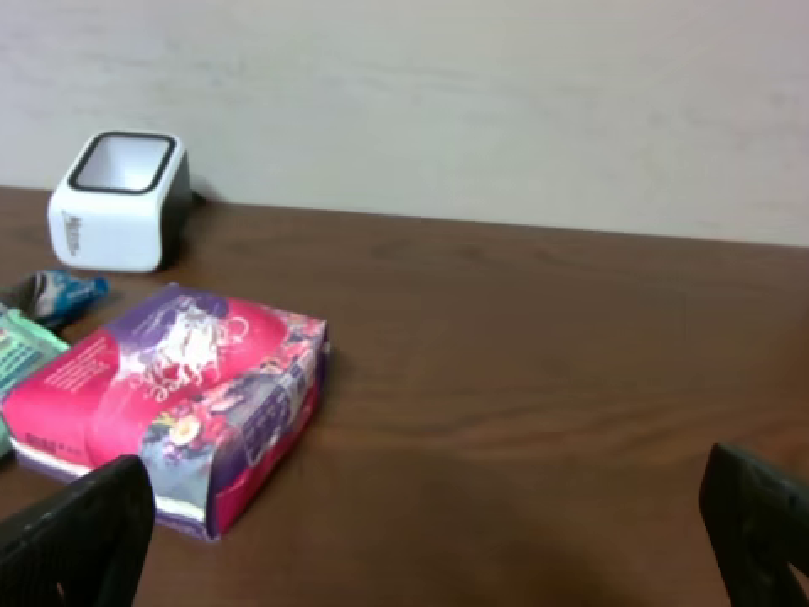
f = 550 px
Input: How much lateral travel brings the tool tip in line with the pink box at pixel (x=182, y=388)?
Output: left by 0.117 meters
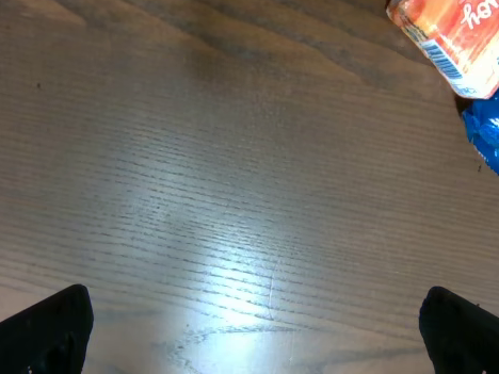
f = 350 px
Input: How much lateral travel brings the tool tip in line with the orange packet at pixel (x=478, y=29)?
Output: right by 0.115 meters
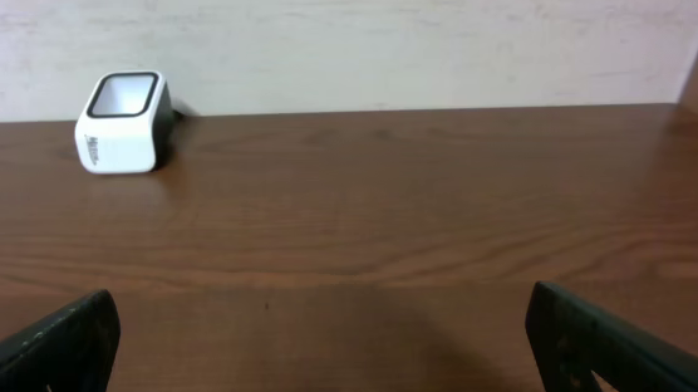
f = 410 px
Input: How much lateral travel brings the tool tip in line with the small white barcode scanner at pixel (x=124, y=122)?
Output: left by 0.210 meters
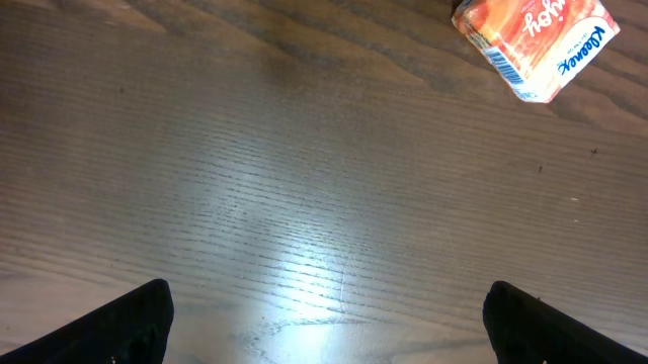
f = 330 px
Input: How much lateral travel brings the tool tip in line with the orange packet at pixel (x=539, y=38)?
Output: right by 0.116 meters
